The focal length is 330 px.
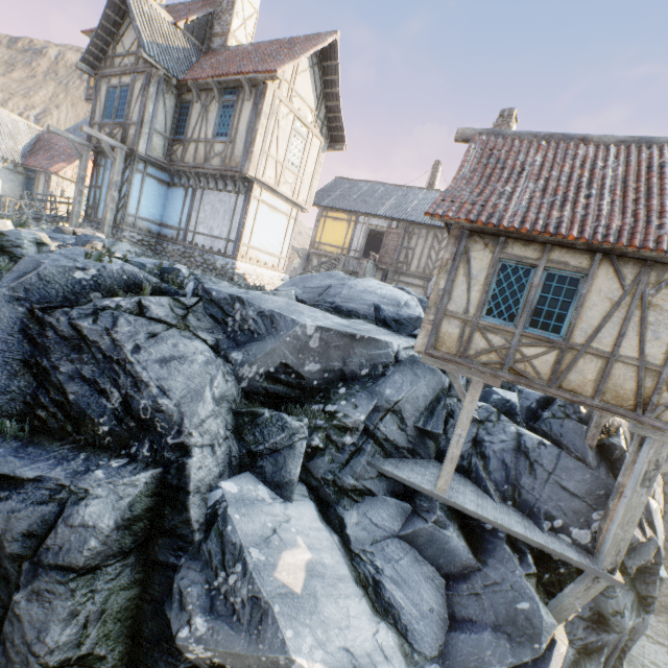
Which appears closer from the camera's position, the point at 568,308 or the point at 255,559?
the point at 255,559

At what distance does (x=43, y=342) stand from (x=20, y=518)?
312 cm

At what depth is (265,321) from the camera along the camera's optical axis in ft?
25.1

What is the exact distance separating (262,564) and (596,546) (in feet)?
22.5

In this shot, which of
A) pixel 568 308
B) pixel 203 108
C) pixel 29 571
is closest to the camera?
pixel 29 571

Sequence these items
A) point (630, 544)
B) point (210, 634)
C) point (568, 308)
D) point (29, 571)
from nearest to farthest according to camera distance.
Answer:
point (29, 571), point (210, 634), point (568, 308), point (630, 544)

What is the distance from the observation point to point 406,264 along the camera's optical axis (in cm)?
1989

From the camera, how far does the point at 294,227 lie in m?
14.9

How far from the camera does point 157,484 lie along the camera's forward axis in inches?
239

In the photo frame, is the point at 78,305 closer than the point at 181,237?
Yes

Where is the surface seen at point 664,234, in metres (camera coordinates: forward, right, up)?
(5.92, 5.86, 1.77)

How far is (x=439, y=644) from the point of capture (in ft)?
22.8

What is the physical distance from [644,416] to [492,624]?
504 cm

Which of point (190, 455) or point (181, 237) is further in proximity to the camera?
point (181, 237)

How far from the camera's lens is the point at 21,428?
6.29 m

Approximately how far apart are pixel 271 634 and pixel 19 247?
31.3 ft

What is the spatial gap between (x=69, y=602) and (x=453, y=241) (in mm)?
9387

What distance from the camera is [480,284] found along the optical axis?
23.8 feet

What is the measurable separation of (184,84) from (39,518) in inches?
576

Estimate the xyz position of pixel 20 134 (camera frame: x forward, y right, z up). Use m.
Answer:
(22.25, -20.89, 13.32)

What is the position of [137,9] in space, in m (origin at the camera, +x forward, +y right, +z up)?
(12.28, -7.23, 11.92)

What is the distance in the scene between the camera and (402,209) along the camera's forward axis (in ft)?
66.4

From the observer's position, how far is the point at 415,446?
920 cm
